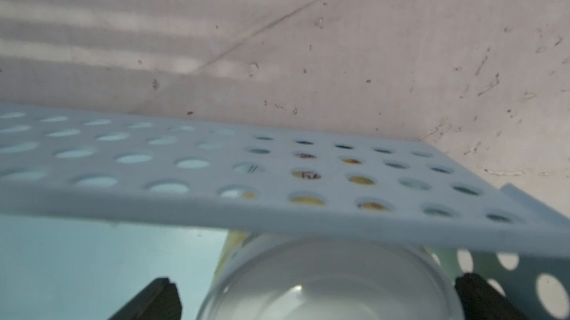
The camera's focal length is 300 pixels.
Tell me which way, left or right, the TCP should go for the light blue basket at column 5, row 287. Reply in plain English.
From what I can see, left.
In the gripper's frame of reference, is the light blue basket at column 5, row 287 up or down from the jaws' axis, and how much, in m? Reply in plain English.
Move 0.045 m down.
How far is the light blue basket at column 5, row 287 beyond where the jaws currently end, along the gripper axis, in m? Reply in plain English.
0.032 m in the pointing direction.
